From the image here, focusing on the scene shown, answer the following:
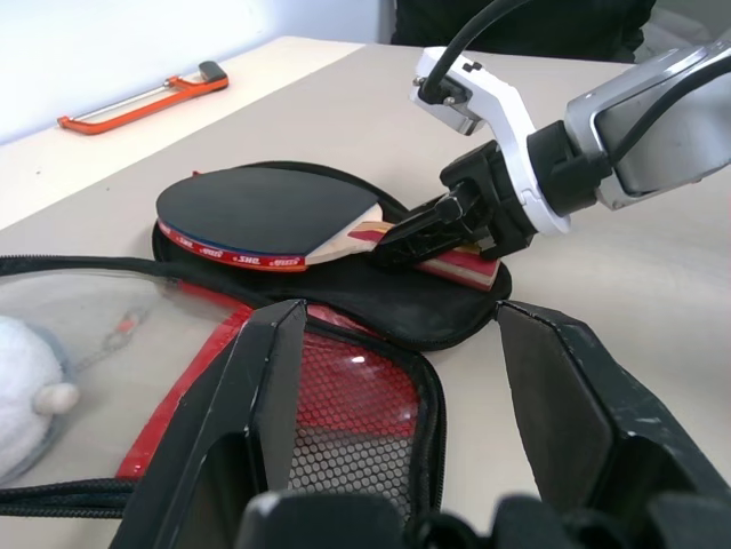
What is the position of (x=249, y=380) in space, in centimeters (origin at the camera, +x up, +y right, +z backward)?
(-1.5, -1.7, -6.7)

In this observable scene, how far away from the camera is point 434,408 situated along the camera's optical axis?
0.208 m

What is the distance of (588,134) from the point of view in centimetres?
20.6

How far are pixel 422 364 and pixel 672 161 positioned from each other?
14.5cm

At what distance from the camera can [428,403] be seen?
8.33 inches

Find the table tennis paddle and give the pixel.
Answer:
(264, 213)

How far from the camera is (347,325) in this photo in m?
0.249

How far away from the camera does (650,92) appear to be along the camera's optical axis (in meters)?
0.189

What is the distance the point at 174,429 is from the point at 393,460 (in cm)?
14.8

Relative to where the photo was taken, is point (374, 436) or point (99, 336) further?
point (99, 336)

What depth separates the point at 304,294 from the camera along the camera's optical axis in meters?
0.272

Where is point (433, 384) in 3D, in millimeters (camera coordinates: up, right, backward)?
(-52, 33, -218)

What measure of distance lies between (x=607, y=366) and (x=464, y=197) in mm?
180

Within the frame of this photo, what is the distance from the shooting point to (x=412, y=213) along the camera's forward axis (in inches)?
11.31

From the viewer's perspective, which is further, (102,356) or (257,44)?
(257,44)

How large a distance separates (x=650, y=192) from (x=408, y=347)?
5.39 inches

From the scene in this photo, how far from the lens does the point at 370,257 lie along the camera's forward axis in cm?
29.4

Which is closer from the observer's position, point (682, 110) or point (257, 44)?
point (682, 110)
